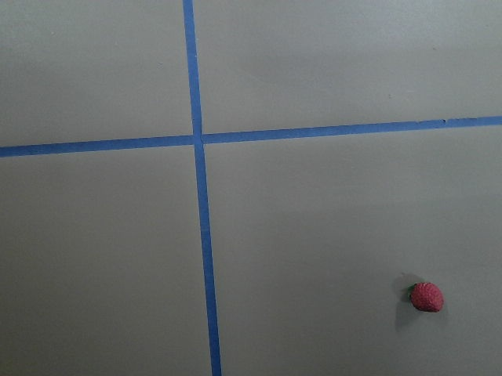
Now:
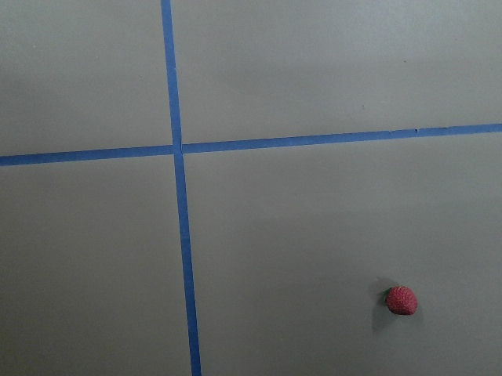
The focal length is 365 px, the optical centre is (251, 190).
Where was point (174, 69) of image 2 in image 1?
[195, 56]
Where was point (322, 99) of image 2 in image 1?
[347, 88]
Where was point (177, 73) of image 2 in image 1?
[198, 60]
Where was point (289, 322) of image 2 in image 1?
[310, 317]
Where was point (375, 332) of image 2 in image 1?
[399, 329]
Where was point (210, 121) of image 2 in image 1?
[231, 110]
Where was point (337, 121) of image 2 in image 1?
[362, 111]
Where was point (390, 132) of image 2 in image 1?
[417, 123]
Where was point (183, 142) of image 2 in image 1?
[204, 132]
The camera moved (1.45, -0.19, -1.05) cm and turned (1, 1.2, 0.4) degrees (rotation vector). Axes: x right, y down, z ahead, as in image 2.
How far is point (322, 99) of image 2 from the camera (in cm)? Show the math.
Match in image 1: (347, 88)
Lens distortion: small
Corrected for the turn = (347, 88) rotated by (-1, -1.2, -0.4) degrees = (338, 95)
Disparity in x = 338 - 322 = 16 px
Pixels from centre = 338 - 251 = 87 px
Depth = (focal length × move right - pixels from centre × move ahead) / disparity = (365 × 1.45 - 87 × (-1.05)) / 16 = (529.25 - (-91.35)) / 16 = 620.6 / 16 = 38.8 cm
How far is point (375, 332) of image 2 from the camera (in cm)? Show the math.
Match in image 1: (399, 329)
Lens distortion: small
Corrected for the turn = (399, 329) rotated by (-1, -1.2, -0.4) degrees = (392, 334)
Disparity in x = 392 - 375 = 17 px
Pixels from centre = 392 - 251 = 141 px
Depth = (focal length × move right - pixels from centre × move ahead) / disparity = (365 × 1.45 - 141 × (-1.05)) / 17 = (529.25 - (-148.05)) / 17 = 677.3 / 17 = 39.8 cm
